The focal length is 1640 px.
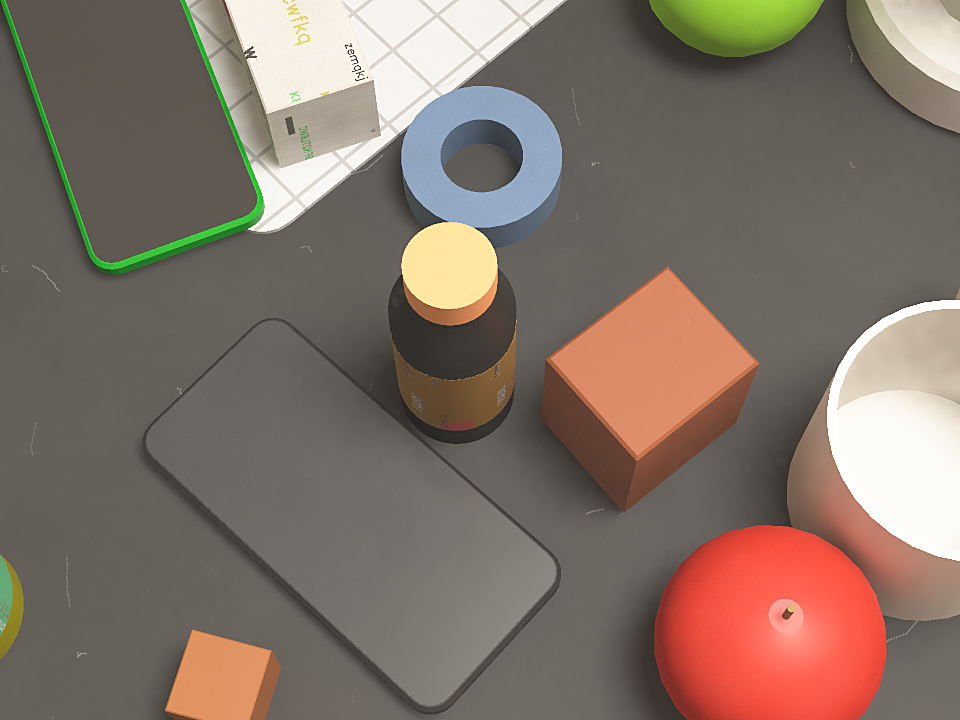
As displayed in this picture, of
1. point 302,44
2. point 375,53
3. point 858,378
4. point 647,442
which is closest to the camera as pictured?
point 647,442

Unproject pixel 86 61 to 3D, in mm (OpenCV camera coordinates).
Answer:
(-158, -120, 659)

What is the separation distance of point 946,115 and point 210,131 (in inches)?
11.37

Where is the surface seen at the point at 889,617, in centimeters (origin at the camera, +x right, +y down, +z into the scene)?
(14.5, 9.1, 58.2)

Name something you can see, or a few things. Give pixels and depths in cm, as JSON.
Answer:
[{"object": "bottle", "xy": [453, 334], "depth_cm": 52.6}, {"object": "block", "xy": [646, 388], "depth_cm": 55.0}]

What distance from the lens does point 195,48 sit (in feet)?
2.168

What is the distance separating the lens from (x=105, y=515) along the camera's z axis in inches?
23.58

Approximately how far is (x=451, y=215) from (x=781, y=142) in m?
0.138

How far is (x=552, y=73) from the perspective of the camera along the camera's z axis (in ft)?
2.188

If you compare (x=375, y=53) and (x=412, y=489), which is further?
(x=375, y=53)

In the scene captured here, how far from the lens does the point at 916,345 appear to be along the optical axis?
569mm

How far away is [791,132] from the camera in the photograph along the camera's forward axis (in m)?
0.655

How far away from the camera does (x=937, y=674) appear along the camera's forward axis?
1.884 ft

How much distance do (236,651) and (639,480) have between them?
149mm

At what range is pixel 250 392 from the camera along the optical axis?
1.993 feet

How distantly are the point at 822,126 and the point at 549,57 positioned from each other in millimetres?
113

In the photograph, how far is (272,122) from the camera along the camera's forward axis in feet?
2.021

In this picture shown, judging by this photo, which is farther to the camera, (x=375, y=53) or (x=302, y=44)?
(x=375, y=53)
